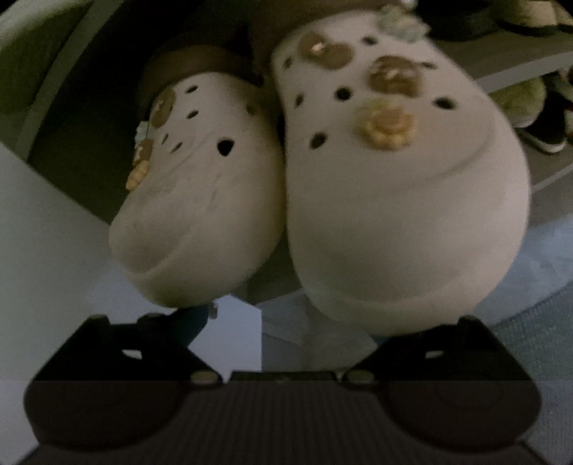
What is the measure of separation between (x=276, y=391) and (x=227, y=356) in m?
0.289

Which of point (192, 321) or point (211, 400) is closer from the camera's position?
point (211, 400)

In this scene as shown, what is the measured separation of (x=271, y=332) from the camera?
1.517 ft

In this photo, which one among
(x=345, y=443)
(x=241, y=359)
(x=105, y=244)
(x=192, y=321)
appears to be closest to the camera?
(x=345, y=443)

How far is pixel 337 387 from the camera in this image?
0.182 ft

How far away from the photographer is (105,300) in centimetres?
20.6

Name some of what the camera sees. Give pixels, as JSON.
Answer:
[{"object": "clogs", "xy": [405, 200]}]

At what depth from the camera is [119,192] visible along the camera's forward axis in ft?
0.824

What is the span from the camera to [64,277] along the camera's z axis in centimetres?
17.5

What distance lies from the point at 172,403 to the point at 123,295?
0.724 ft

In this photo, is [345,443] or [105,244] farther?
[105,244]

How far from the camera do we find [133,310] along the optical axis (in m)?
0.228

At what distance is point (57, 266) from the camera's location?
171mm

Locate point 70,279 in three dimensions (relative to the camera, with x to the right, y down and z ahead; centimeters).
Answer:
(-19.2, 3.4, 17.9)

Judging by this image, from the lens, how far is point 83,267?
195 millimetres

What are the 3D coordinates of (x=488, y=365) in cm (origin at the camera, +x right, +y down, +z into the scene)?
(6.0, 3.6, 5.5)

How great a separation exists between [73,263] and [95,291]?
0.034m
